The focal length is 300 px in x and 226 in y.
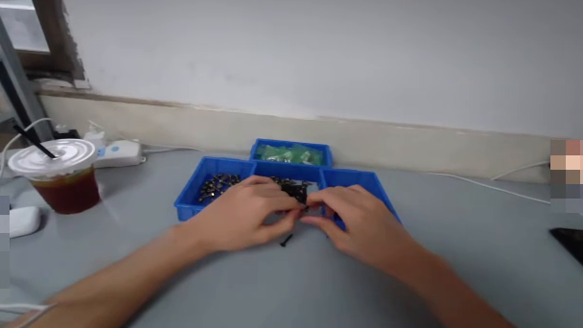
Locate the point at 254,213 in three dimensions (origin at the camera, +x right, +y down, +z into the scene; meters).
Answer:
(-0.042, 0.071, 0.351)

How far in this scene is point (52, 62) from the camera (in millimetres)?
514

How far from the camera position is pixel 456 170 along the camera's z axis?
2.114 ft

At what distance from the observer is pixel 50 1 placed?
1.370 feet

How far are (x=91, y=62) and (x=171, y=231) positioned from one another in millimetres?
449

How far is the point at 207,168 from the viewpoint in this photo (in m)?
0.540

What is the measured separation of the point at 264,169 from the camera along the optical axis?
543 mm

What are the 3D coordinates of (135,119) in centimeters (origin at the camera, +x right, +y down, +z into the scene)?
(-33.4, -12.6, 61.2)

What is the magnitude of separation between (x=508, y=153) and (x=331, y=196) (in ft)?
1.487

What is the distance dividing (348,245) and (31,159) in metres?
0.427

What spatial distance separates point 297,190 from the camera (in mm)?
560

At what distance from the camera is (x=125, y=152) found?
55.3 centimetres

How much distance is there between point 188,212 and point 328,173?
239mm

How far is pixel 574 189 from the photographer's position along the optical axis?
59.6cm

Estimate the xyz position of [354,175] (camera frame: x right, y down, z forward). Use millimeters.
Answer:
(104, 22, 540)

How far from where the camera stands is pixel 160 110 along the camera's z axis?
568 millimetres
